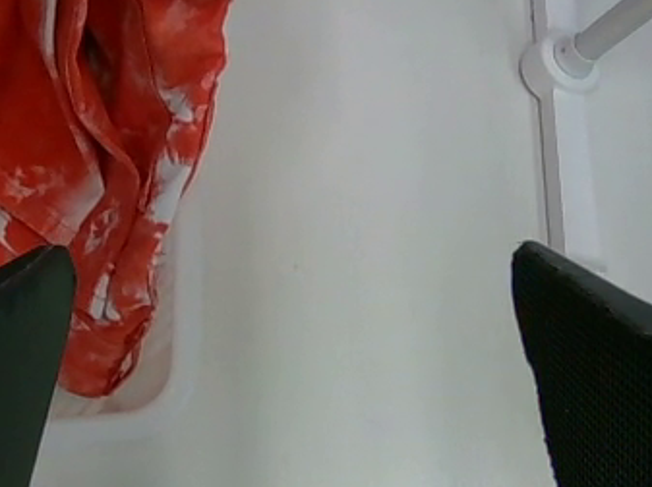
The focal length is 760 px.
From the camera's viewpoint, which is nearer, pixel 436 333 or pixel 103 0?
pixel 103 0

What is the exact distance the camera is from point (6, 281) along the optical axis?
120 mm

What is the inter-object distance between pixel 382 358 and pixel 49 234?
23.1 cm

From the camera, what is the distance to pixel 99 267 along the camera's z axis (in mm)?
430

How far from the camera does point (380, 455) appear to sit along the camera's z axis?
500 mm

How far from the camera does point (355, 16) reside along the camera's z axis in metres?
0.606

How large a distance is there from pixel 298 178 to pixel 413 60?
0.475 feet

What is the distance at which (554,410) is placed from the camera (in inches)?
5.18

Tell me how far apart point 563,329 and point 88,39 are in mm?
349

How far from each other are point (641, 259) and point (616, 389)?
0.518 m

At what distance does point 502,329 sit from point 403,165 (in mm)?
137

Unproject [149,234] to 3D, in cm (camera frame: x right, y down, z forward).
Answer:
(-9.5, -0.5, 40.5)

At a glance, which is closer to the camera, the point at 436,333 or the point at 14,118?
the point at 14,118

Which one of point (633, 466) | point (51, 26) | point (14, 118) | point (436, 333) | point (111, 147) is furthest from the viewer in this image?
point (436, 333)

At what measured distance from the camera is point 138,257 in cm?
41.1

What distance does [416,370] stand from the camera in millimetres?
522

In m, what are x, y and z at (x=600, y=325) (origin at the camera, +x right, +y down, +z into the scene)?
(0.039, 0.011, 0.110)

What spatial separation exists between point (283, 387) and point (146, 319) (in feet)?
0.377

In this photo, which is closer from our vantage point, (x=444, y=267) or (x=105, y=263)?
(x=105, y=263)

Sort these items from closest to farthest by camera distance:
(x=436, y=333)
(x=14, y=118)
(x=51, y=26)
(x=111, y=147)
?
(x=51, y=26)
(x=111, y=147)
(x=14, y=118)
(x=436, y=333)

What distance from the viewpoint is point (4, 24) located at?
0.421 metres

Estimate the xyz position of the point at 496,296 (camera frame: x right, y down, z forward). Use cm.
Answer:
(12.0, 3.7, 55.1)

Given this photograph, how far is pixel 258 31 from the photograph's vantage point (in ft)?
1.911
